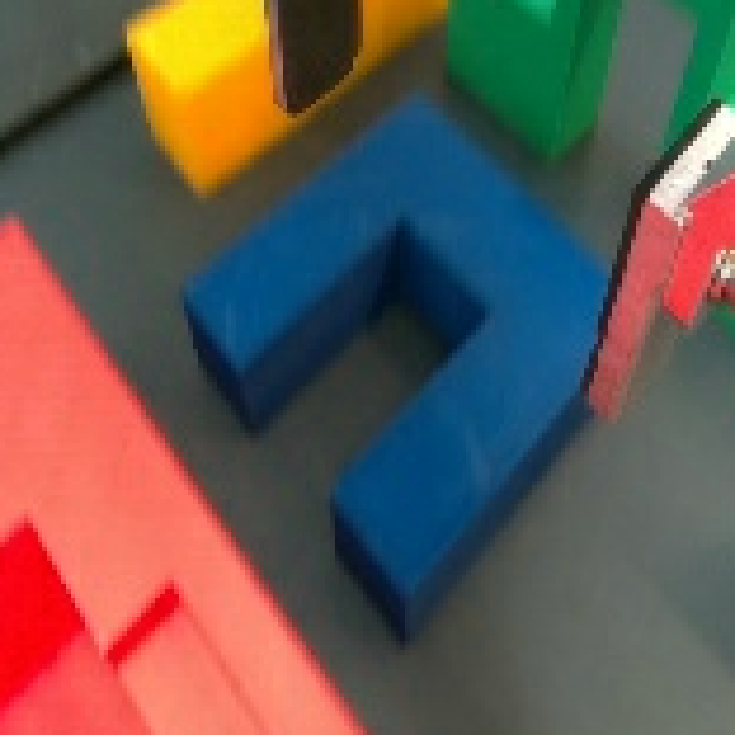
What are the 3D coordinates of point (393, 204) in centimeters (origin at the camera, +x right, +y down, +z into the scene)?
(0.9, -4.0, 23.9)

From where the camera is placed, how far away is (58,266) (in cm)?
27.1

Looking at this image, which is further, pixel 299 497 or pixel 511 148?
pixel 511 148

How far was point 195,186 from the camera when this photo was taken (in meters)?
0.28

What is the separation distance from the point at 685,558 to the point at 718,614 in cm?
1.5

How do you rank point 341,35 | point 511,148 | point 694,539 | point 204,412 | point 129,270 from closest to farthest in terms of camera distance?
point 341,35
point 694,539
point 204,412
point 129,270
point 511,148

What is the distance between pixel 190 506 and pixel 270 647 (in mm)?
31

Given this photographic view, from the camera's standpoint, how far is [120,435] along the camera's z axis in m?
0.18

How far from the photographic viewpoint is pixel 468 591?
8.41 inches

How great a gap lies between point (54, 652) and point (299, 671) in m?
0.09

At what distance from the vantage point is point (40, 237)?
0.909 feet

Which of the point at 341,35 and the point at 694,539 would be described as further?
the point at 694,539

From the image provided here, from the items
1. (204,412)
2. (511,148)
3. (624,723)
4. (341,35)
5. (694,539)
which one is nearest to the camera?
(341,35)

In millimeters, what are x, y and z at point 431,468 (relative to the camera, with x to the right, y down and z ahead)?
(17, 20, 198)

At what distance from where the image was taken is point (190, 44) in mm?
264

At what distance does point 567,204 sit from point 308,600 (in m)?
0.15

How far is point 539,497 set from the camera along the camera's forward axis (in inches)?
8.89

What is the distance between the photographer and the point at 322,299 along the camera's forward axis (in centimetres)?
22.7

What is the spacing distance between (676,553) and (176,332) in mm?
170

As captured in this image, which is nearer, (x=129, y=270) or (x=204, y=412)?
(x=204, y=412)

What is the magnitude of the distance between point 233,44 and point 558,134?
0.406 ft

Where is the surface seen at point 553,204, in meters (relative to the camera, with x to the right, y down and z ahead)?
(0.071, -0.047, 0.278)

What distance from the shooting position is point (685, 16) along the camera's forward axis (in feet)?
1.07
